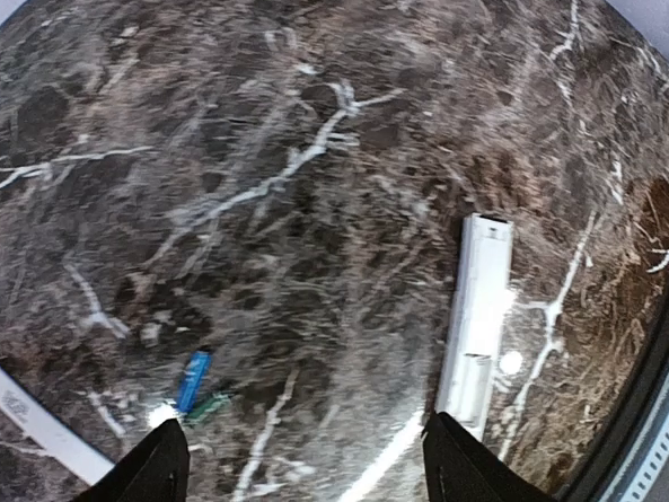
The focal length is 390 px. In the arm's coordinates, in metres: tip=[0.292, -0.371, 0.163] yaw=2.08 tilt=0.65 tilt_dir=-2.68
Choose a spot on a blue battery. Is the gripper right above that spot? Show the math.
Blue battery: at (199, 363)
Spot straight below the gripper: (297, 371)
Gap right in the picture: about -0.062 m
Gap up in the picture: about 0.004 m
Picture right, in the arm's axes = (cos(yaw), sin(yaw)) = (cos(2.08), sin(2.08)) = (-0.487, 0.873)
Picture up, in the arm's axes = (-sin(yaw), cos(yaw)) = (-0.873, -0.487)
Move = gap right * picture right + gap up * picture up = -0.062 * (-0.487, 0.873) + 0.004 * (-0.873, -0.487) = (0.027, -0.056) m
Goal = tip + move = (0.292, -0.371) + (0.027, -0.056) = (0.319, -0.427) m
Distance to move = sqrt(0.027^2 + (-0.056)^2) = 0.062 m
Lined up (within 0.02 m)? 0.062 >= 0.02, so no
